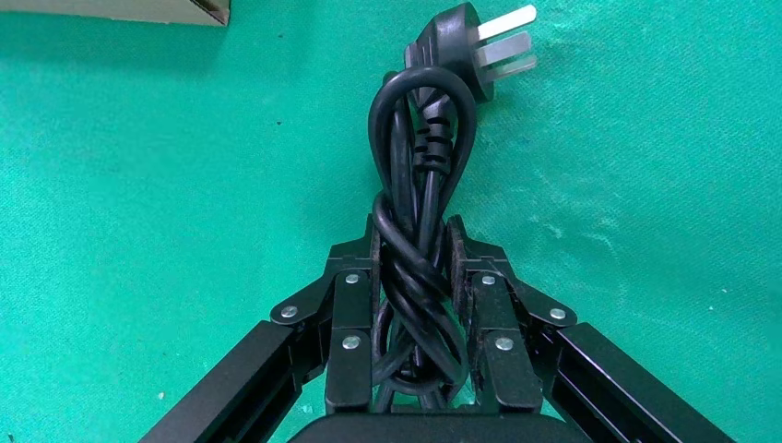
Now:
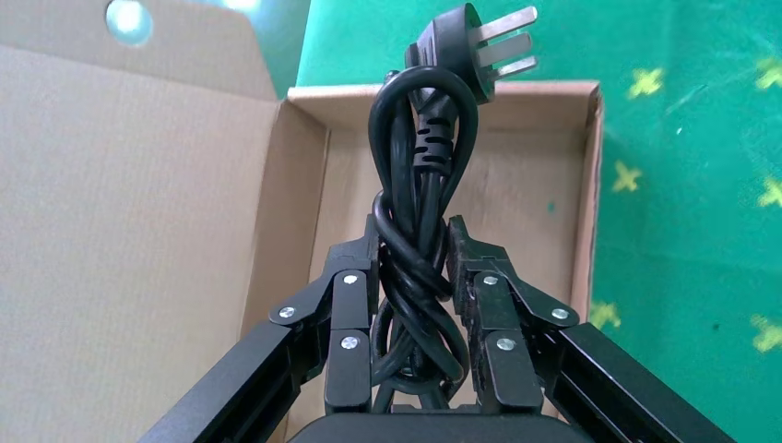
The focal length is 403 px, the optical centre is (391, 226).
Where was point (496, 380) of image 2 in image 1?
on the gripper
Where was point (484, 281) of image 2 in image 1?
on the gripper
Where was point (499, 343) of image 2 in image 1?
on the gripper
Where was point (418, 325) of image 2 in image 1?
moved
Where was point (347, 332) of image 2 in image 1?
on the gripper
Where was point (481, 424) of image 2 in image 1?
on the gripper
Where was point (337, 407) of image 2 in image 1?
on the gripper
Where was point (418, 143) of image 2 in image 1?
moved
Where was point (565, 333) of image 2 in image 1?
on the gripper
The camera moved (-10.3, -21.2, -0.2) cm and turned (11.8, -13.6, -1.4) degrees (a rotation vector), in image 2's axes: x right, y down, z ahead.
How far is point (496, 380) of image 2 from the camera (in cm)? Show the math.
Same point in image 1: it moves with the camera, so can't triangulate
Depth: about 8.4 cm
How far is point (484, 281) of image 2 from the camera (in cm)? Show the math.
Same point in image 1: it moves with the camera, so can't triangulate
Depth: about 11.8 cm
